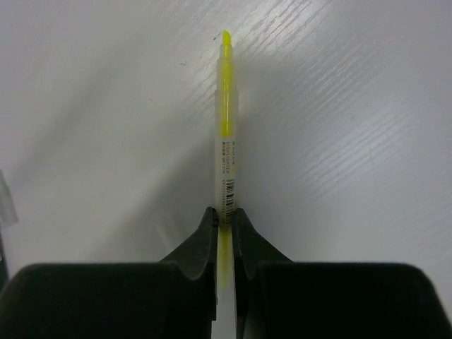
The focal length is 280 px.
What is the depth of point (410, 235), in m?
0.143
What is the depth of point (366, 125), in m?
0.127
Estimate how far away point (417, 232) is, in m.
0.142
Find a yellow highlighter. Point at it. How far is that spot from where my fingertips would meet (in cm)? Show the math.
Where the fingertips would meet: pixel (225, 215), depth ~ 14.9 cm
Yellow highlighter: pixel (227, 98), depth ~ 12.4 cm
Ahead = object depth - fingertip depth = 12.4 - 14.9 = -2.5 cm
Right of the fingertips ~ 0.1 cm
Down from the fingertips ~ -5.6 cm
Straight-line distance = sqrt(ahead**2 + right**2 + down**2) = sqrt((-2.5)**2 + 0.1**2 + (-5.6)**2) = 6.1 cm
